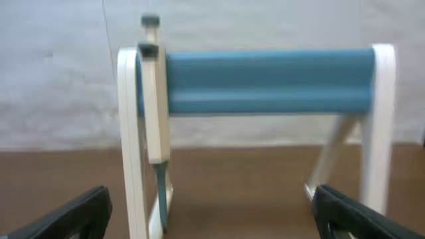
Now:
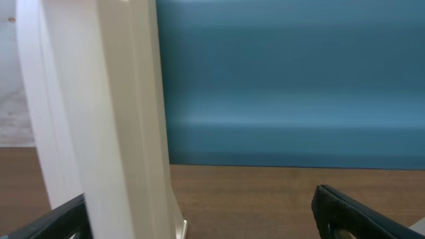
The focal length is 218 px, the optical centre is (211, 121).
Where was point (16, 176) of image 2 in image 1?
[42, 165]
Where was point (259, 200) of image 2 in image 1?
[226, 174]
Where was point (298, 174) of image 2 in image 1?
[255, 159]
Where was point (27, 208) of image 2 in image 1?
[56, 183]
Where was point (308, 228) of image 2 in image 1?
[257, 188]
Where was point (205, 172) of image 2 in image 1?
[188, 159]
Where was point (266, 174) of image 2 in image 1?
[232, 159]
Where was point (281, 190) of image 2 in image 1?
[242, 168]
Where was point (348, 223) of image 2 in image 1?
on the gripper
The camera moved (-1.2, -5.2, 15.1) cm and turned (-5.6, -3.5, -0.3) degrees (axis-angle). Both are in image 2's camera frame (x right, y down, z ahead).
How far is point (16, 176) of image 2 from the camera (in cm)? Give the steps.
Match in image 1: (42, 165)
Lens distortion: small
With the camera's turn undone = (42, 165) rotated by (5.6, 3.5, 0.3) degrees = (64, 141)
Parallax in x = 64 - 16 = 48 px
Pixels from centre = 64 - 211 = -147 px
Depth = (focal length * move right - pixels from centre * move ahead) / parallax = (218 * (-1.2) - (-147) * 15.1) / 48 = (-261.6 - (-2219.7)) / 48 = 1958.1 / 48 = 40.8 cm
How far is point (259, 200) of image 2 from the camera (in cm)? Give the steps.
Match in image 1: (226, 174)
Lens distortion: small
With the camera's turn undone = (226, 174) rotated by (5.6, 3.5, 0.3) degrees = (239, 152)
Parallax in y = 152 - 200 = -48 px
Pixels from centre = 152 - 121 = 31 px
Depth = (focal length * move down - pixels from centre * move ahead) / parallax = (218 * (-5.2) - 31 * 15.1) / (-48) = (-1133.6 - 468.1) / (-48) = -1601.7 / (-48) = 33.4 cm
